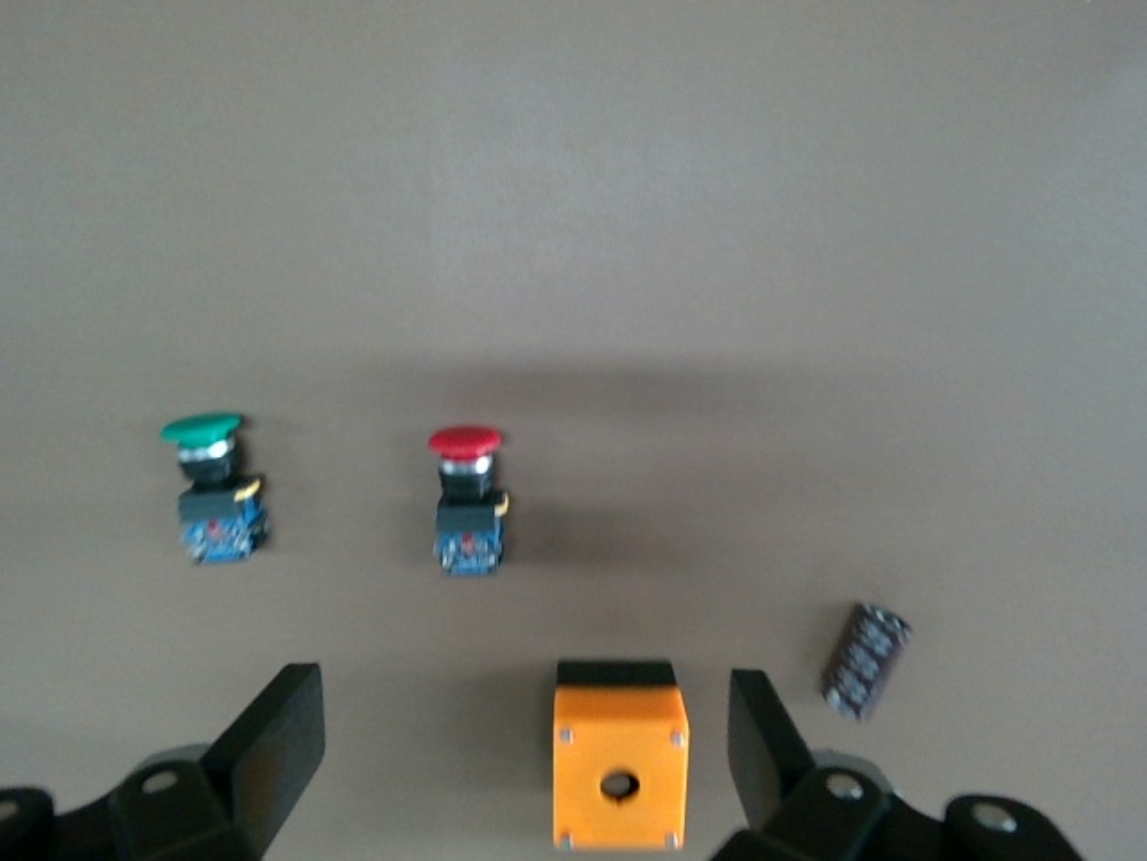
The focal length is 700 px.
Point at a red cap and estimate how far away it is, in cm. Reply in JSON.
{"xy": [468, 440], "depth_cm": 37.2}
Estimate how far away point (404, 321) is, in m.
0.38
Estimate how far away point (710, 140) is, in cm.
35.7
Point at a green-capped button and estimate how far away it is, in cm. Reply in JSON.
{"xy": [192, 431], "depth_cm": 35.8}
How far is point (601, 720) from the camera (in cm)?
36.8
